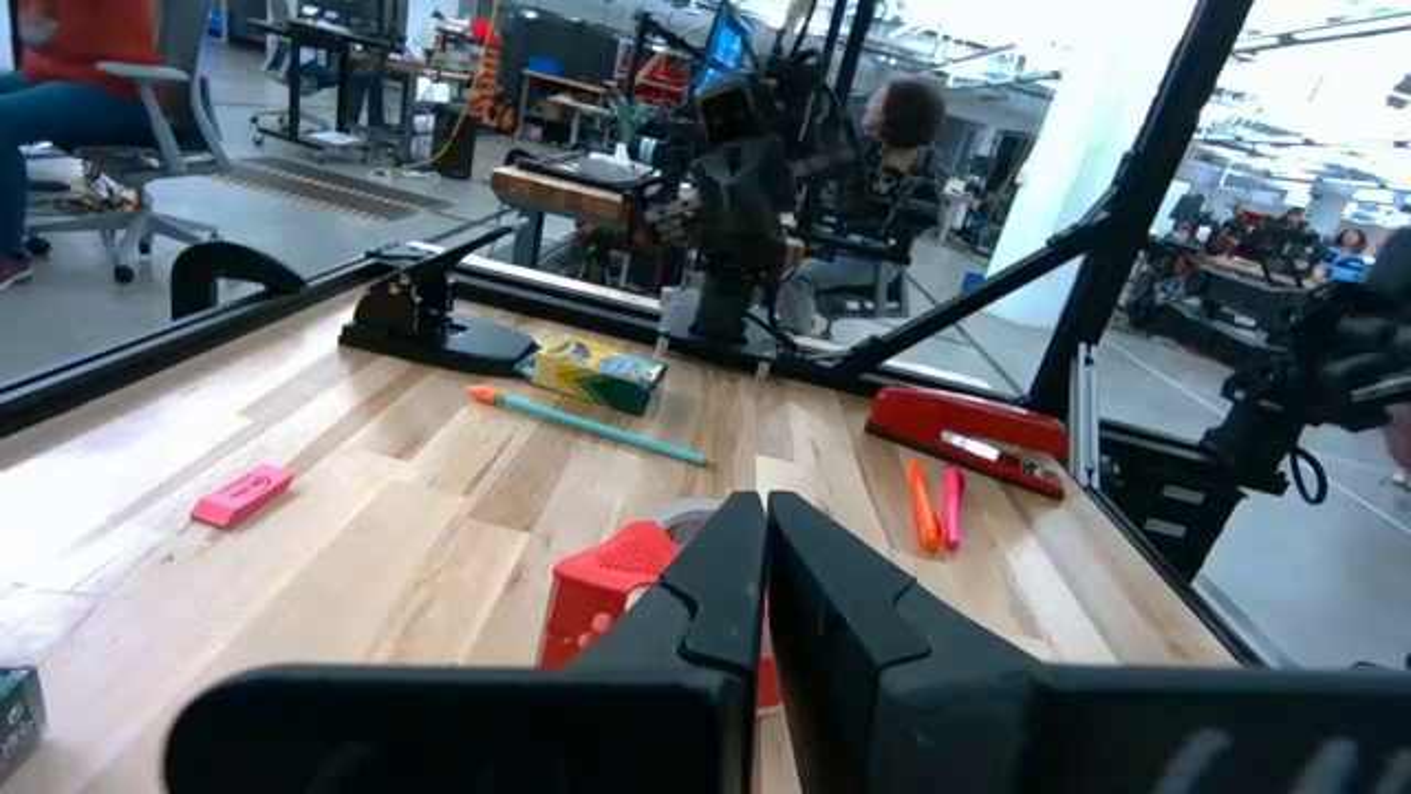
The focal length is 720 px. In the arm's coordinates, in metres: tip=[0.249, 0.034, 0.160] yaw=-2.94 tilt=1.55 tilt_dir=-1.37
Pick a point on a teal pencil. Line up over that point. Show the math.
Teal pencil: at (585, 424)
Spot straight below the gripper: below the image
Gap right in the image ~ -0.071 m
Gap up in the image ~ 0.398 m
Image right, in the arm's axes = (cos(yaw), sin(yaw)) = (cos(-2.94), sin(-2.94)) = (-0.980, -0.200)
Image up, in the arm's axes = (-sin(yaw), cos(yaw)) = (0.200, -0.980)
Move = gap right * image right + gap up * image up = -0.071 * (-0.980, -0.200) + 0.398 * (0.200, -0.980) = (0.149, -0.376) m
Target = tip + move = (0.249, 0.034) + (0.149, -0.376) = (0.398, -0.342) m
Distance to move = sqrt(0.149**2 + (-0.376)**2) = 0.404 m
Lined up already (within 0.02 m)? 0.404 >= 0.02, so no
